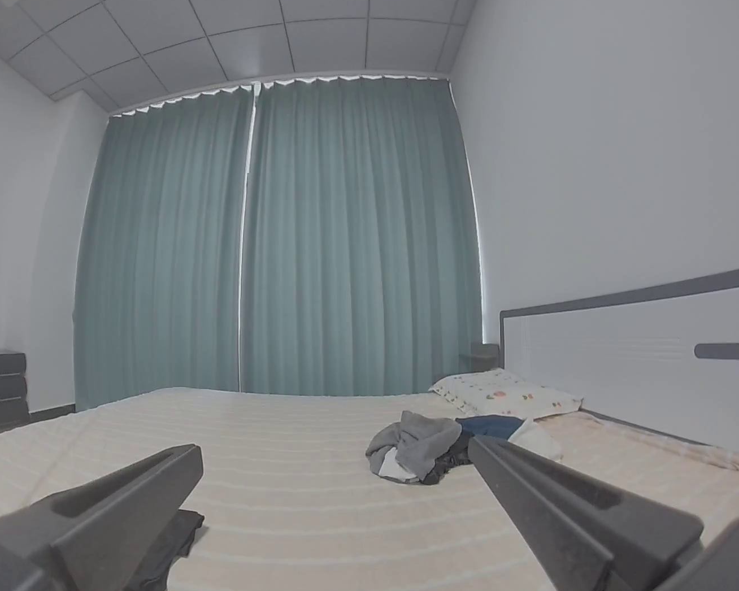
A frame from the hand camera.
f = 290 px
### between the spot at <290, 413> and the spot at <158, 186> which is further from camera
the spot at <158, 186>

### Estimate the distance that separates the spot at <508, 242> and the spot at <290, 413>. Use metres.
1.49 m

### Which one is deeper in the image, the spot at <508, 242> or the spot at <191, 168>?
the spot at <191, 168>

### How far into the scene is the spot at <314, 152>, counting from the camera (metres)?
2.08 m

